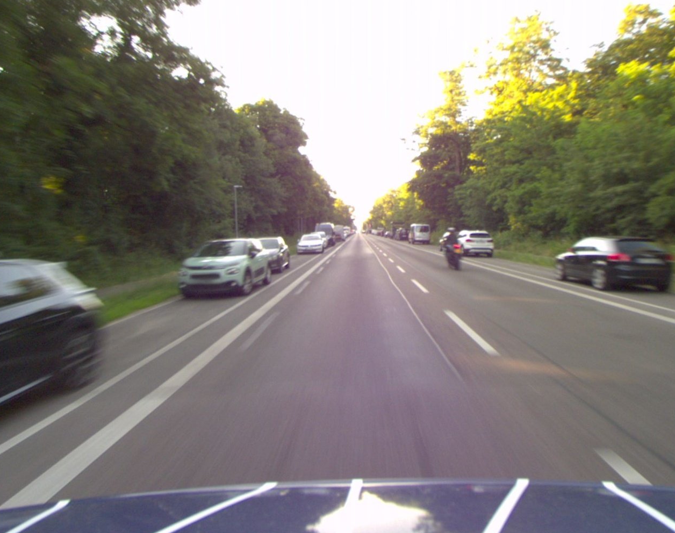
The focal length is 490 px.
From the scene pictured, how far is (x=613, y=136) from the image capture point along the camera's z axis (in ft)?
78.1

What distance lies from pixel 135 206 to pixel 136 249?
8.42ft

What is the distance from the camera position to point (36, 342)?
4667mm

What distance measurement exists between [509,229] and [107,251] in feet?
117

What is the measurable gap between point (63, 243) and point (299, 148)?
5885 centimetres

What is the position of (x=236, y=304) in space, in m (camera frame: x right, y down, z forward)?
(-2.38, 0.90, 11.91)

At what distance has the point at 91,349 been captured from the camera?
5461mm

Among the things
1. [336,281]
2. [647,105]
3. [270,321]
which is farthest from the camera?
[647,105]

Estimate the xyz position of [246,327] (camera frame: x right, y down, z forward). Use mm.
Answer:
(-1638, 1091, 9097)

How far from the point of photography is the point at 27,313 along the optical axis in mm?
5163

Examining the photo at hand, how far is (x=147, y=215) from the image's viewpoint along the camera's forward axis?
26.1 m

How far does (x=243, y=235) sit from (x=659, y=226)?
100ft

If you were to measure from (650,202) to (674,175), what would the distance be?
7.70 feet

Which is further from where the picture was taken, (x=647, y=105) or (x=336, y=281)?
(x=647, y=105)

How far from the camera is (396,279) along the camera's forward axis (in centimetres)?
1701

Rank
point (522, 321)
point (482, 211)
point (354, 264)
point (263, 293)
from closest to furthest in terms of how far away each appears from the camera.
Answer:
1. point (522, 321)
2. point (263, 293)
3. point (354, 264)
4. point (482, 211)

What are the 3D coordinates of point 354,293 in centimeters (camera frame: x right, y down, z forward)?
(51, 71, 1351)

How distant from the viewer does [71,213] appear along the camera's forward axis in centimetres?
1799

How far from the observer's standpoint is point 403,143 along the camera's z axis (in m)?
69.9

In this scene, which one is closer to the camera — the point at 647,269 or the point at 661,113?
the point at 647,269

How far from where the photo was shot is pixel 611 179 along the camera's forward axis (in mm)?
23848

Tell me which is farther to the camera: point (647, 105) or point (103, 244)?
point (647, 105)

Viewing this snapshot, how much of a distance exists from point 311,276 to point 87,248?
9.63m
